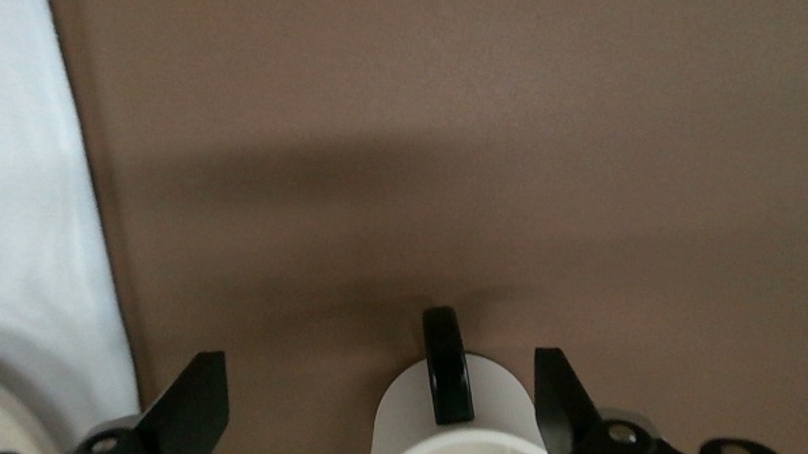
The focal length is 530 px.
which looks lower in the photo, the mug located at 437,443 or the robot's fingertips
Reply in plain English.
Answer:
The mug located at 437,443 is lower in the photo.
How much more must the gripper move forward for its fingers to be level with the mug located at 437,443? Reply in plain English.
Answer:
The approach-axis offset between the TCP and the mug located at 437,443 is 0.039 meters.
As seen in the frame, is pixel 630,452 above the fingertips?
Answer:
No.
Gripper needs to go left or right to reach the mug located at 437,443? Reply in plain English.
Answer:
Horizontally, the mug located at 437,443 is offset from the gripper to the right.
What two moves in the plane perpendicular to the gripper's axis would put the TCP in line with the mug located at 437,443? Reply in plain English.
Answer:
The in-plane displacement from the gripper axis to the mug located at 437,443 amounts to 0.020 meters right and 0.055 meters down.
